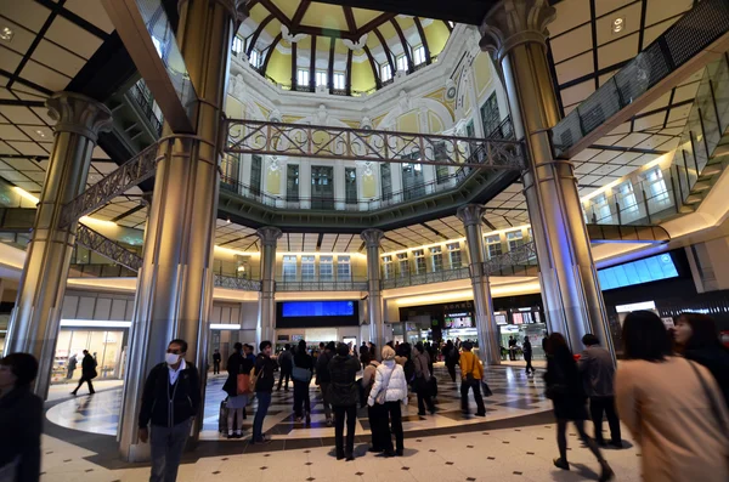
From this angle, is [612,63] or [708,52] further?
[612,63]

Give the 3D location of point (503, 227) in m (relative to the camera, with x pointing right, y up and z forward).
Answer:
(10.21, 0.98, 26.27)

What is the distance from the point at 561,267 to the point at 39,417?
8244 millimetres

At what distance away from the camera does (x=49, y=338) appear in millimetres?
9852

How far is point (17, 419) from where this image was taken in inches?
87.0

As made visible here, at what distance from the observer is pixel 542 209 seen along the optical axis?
26.3ft

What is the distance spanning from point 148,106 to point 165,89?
1031 cm

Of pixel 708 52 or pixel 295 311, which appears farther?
pixel 295 311

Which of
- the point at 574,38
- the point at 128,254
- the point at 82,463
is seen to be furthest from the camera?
the point at 128,254

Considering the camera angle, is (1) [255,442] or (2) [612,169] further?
(2) [612,169]

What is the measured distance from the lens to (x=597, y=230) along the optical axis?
14.8m

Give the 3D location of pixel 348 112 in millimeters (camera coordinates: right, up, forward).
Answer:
(-1349, 10595, 29438)

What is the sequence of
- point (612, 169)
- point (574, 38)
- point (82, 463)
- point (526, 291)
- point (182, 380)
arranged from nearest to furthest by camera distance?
1. point (182, 380)
2. point (82, 463)
3. point (574, 38)
4. point (612, 169)
5. point (526, 291)

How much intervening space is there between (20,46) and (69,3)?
7.33ft

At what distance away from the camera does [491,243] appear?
27.1 meters

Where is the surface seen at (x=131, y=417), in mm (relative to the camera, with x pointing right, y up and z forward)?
(-3335, -2525, 5129)

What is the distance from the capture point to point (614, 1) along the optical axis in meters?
9.30

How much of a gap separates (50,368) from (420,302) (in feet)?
76.7

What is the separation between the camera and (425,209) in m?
22.9

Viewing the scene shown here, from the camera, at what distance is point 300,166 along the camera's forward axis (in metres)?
27.0

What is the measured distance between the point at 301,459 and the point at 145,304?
3340mm

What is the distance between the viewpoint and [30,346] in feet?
31.0

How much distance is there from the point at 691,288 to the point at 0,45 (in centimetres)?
2642
